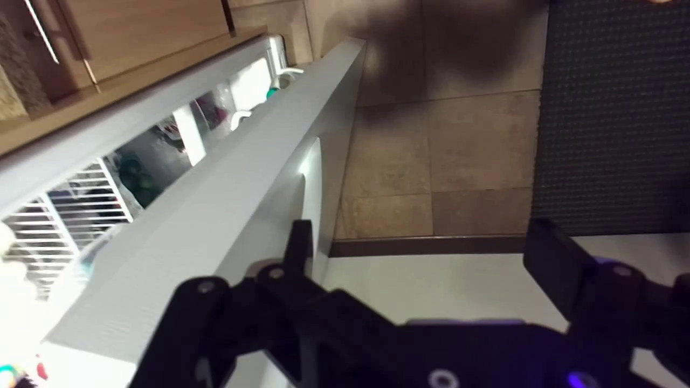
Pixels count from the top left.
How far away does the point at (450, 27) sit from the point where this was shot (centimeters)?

Looking through the camera, the point at (450, 27) is about 115.9 cm away.

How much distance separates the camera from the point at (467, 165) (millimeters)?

The point at (467, 165) sits 1366 mm from the camera.

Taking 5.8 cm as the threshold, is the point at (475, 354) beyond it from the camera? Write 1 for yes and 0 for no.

1

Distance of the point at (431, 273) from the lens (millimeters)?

The distance from the camera to the point at (431, 273) is 1367 mm.

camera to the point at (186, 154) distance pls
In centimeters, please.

The distance from the camera to the point at (186, 154) is 122.0 cm.

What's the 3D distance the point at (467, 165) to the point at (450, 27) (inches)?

Straight-line distance, the point at (467, 165) to the point at (450, 27): 17.8 in.

